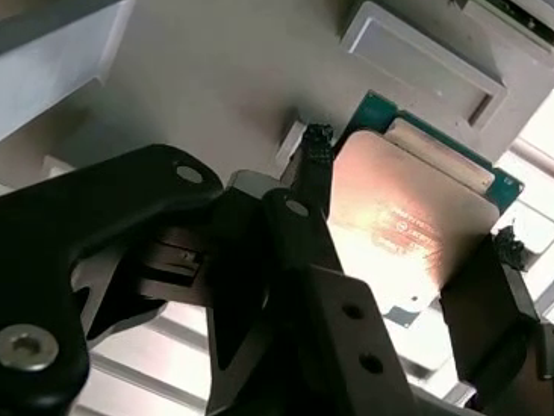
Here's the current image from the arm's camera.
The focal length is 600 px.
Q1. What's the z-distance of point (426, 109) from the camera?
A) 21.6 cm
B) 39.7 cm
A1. A)

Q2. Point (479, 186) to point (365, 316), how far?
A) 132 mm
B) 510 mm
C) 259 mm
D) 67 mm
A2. D)

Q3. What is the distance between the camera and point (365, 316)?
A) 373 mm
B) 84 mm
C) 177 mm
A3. B)

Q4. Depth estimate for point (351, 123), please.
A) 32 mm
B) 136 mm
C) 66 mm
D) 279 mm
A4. B)

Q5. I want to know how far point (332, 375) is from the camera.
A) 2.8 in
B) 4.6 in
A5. A)

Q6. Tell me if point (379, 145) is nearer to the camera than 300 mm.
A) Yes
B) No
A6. A)

